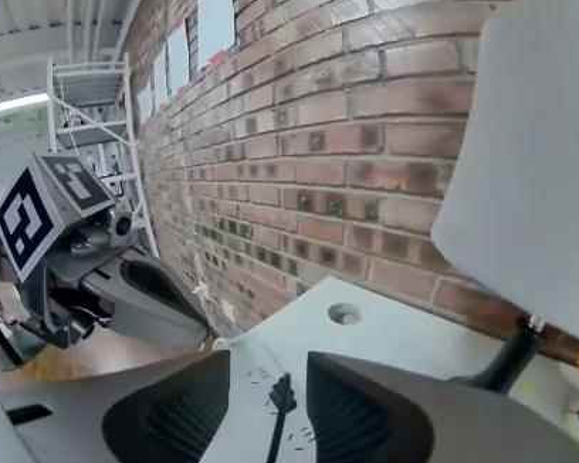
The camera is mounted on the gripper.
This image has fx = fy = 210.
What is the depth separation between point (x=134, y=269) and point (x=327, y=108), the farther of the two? 8.5 inches.
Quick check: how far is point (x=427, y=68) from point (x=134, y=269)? 17.5 inches.
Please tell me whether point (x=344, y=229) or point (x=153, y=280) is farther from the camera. Point (x=344, y=229).
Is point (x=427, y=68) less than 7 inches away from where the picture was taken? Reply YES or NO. NO.
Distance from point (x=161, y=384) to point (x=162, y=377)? 0.2 inches.
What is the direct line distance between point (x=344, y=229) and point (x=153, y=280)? 13.6 inches.
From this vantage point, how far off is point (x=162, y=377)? 2.4 inches.
